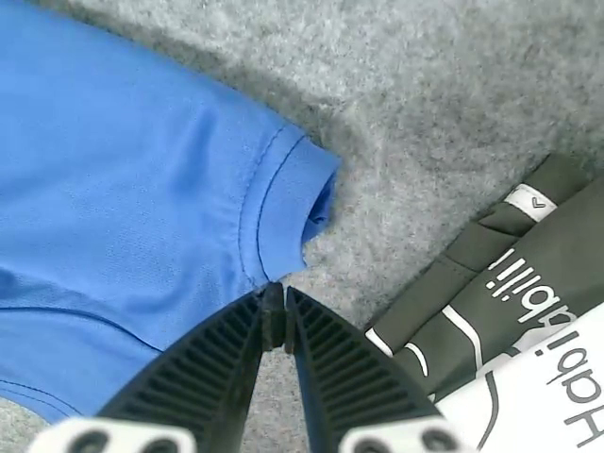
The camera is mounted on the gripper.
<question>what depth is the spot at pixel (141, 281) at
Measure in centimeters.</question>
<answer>about 20.6cm</answer>
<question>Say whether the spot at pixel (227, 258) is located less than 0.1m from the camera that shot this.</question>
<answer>no</answer>
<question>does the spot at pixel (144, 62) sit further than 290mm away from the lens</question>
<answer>no</answer>
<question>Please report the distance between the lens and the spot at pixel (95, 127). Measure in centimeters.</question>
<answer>about 17.6cm</answer>
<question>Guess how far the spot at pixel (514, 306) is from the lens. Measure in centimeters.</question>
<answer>about 17.7cm</answer>
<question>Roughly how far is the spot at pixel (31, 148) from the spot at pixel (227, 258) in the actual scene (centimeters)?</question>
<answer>about 9.5cm</answer>
